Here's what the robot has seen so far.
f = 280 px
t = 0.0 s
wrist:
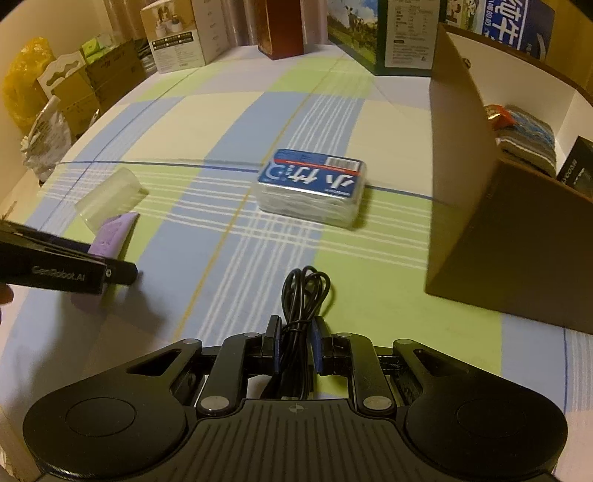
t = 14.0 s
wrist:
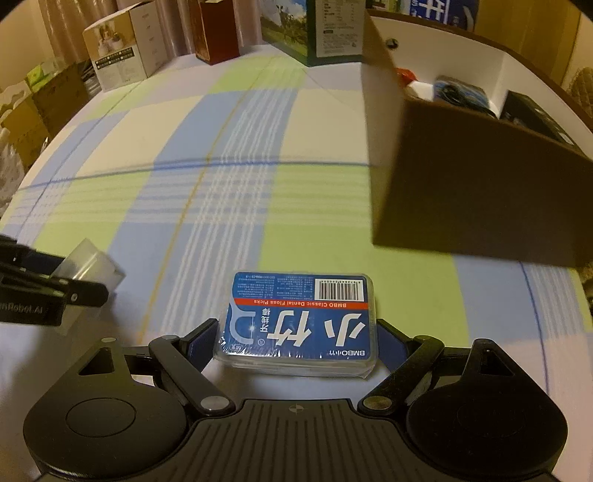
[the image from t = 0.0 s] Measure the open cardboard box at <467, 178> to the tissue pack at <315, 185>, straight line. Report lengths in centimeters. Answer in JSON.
{"answer_cm": 10.9}
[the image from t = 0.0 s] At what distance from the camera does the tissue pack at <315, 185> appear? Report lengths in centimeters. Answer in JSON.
{"answer_cm": 19.9}
